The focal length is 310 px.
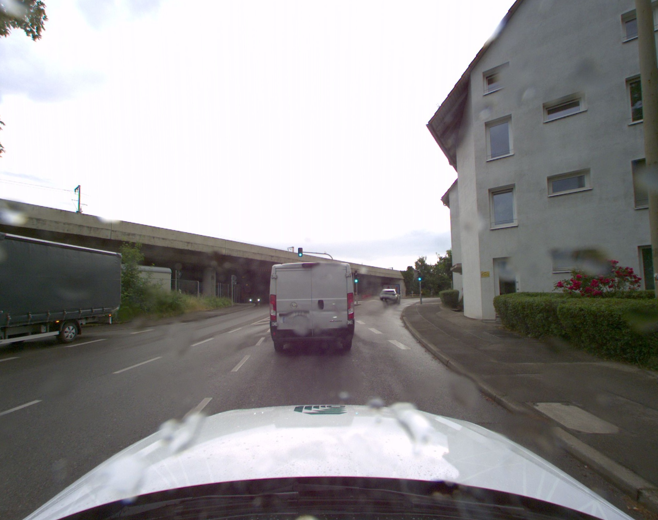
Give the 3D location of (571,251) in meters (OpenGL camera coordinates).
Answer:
(8.39, 0.25, -11.35)

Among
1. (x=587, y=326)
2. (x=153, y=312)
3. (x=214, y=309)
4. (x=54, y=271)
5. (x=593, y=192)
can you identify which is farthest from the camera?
(x=214, y=309)

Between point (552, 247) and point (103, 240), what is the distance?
3186 cm

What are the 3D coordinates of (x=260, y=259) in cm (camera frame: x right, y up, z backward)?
(-872, -7, -3908)

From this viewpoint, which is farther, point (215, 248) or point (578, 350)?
point (215, 248)

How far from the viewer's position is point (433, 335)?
9.36 metres

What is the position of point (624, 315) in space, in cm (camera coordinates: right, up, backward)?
(483, -92, -530)

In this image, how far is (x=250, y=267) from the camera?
4087 cm

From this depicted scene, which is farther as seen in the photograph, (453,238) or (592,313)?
(453,238)

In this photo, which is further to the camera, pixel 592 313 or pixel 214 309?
pixel 214 309

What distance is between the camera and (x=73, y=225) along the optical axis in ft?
78.5

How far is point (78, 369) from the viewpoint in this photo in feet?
19.8

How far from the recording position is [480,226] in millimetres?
12942

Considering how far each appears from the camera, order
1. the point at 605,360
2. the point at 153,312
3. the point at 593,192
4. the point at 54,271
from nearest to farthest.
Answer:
the point at 605,360 < the point at 54,271 < the point at 593,192 < the point at 153,312

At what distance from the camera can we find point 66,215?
23.7m

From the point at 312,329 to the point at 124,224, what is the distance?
26773 mm

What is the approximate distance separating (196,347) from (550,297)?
928 centimetres

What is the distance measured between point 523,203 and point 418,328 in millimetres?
6145

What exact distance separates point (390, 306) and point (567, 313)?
66.8 feet

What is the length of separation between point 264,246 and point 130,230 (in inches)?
612

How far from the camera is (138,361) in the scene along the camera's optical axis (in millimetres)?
6677

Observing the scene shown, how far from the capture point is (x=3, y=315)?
7.73 m

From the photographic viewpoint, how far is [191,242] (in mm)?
31766
